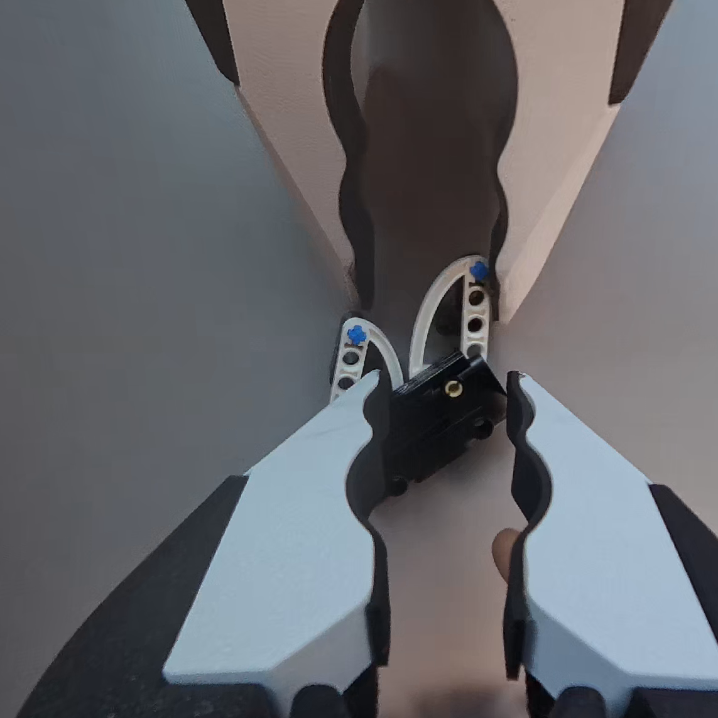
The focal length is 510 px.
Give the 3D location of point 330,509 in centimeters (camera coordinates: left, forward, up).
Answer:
(0.4, 8.6, -2.6)

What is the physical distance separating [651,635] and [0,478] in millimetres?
202

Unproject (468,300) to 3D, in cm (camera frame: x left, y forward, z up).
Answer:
(-3.4, 14.7, 1.6)

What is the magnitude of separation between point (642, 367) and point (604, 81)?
0.087 metres

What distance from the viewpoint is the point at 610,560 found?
2.68 inches

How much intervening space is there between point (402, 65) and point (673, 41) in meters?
0.081

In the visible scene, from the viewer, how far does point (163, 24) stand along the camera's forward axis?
0.179 m

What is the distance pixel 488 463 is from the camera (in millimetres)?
158

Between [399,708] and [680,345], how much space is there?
15.5 centimetres

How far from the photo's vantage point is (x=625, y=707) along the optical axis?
0.176 feet

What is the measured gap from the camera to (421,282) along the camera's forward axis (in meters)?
0.163

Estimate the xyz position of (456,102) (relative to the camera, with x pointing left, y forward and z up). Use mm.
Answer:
(-32, 161, 76)

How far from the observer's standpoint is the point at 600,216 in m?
0.152

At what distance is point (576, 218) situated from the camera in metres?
0.154

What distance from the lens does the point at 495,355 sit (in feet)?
0.518

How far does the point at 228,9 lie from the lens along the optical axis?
0.111m

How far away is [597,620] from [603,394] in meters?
0.106
